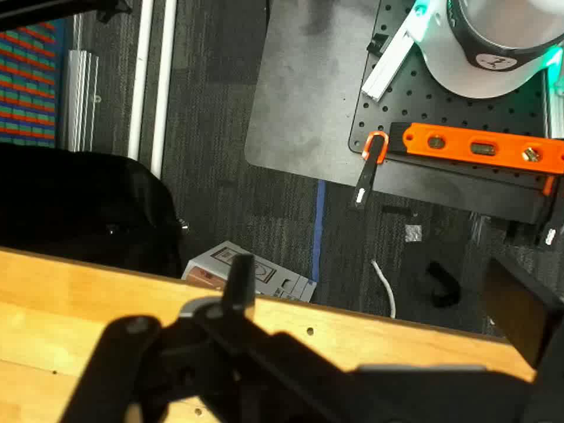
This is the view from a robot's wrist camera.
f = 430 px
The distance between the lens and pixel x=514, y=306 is 0.14 m.
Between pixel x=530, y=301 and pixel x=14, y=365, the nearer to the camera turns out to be pixel x=530, y=301.
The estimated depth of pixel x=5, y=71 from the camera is 1.25 m.
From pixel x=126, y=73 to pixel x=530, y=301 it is 1.60 m.
